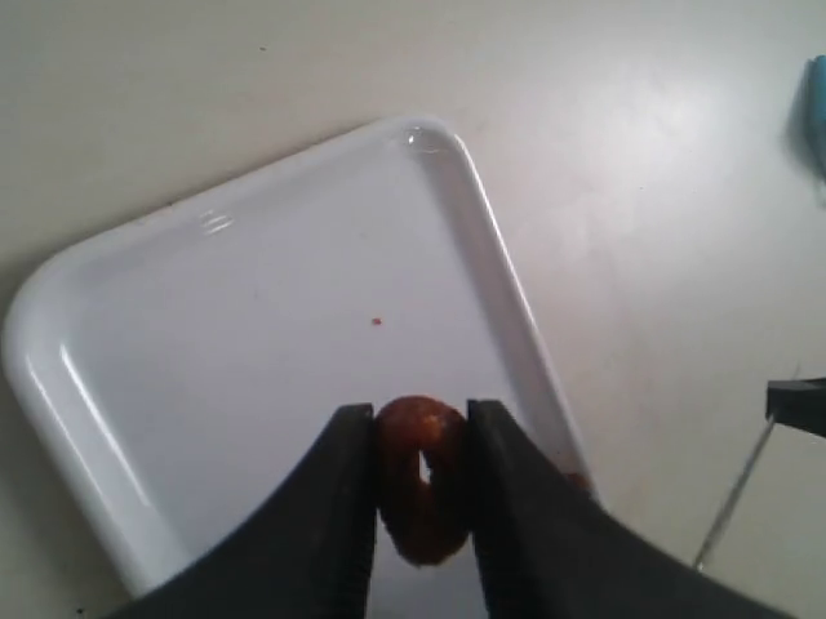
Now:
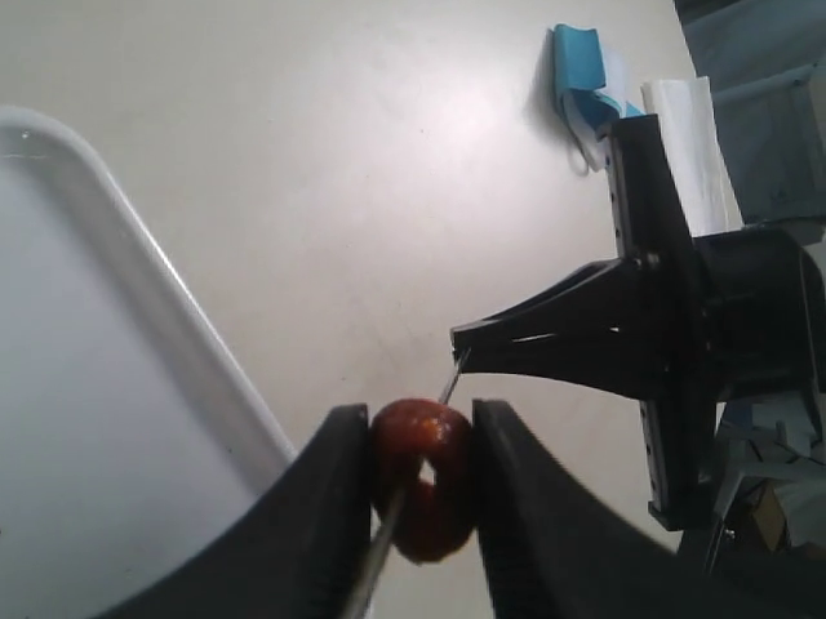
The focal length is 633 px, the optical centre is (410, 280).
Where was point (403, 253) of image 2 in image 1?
[663, 261]
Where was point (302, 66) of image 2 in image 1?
[603, 88]
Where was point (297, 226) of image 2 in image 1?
[586, 226]
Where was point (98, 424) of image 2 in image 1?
[448, 363]
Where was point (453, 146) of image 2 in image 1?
[714, 167]
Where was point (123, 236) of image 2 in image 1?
[477, 220]
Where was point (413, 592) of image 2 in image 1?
hidden
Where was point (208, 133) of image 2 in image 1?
[533, 142]
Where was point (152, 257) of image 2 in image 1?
[495, 238]
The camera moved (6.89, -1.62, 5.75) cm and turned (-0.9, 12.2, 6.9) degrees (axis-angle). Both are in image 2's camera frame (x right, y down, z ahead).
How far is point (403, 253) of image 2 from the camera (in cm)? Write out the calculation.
In image 1: (663, 261)
Lens distortion: small
With the camera's turn undone = (663, 261) rotated by (0.9, -12.2, -6.9) degrees = (513, 232)
Disparity in x = 513 - 403 = 110 px
Pixels from centre = 513 - 410 = 103 px
Depth = (focal length * move right - pixels from centre * move ahead) / disparity = (633 * 6.89 - 103 * 5.75) / 110 = (4361.37 - 592.25) / 110 = 3769.12 / 110 = 34.3 cm
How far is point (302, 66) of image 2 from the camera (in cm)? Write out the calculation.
In image 1: (603, 88)
Lens distortion: small
With the camera's turn undone = (603, 88) rotated by (0.9, -12.2, -6.9) degrees = (440, 71)
Disparity in x = 440 - 302 = 138 px
Pixels from centre = 440 - 410 = 30 px
Depth = (focal length * move right - pixels from centre * move ahead) / disparity = (633 * 6.89 - 30 * 5.75) / 138 = (4361.37 - 172.5) / 138 = 4188.87 / 138 = 30.4 cm
